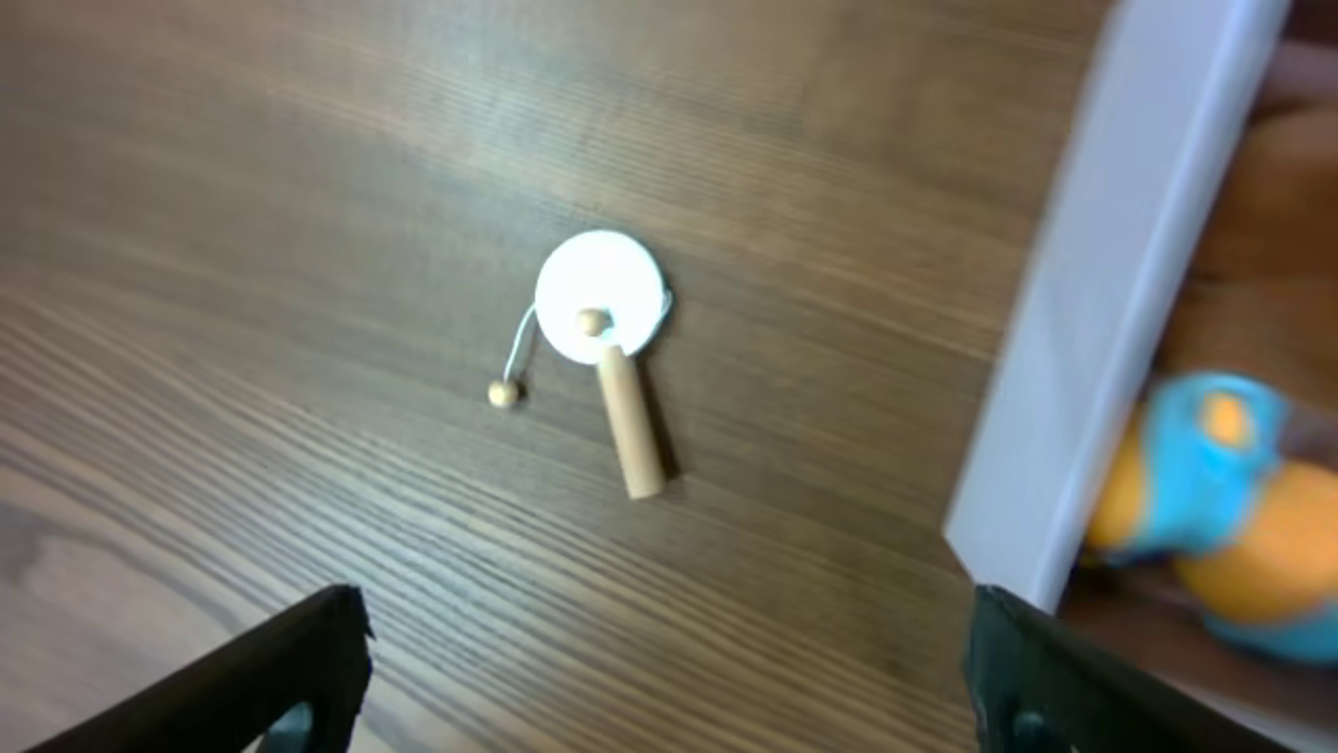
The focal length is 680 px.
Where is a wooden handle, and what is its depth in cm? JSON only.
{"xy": [624, 404], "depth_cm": 25.5}
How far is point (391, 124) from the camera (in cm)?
28.1
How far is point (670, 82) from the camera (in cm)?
25.9
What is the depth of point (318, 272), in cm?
29.3
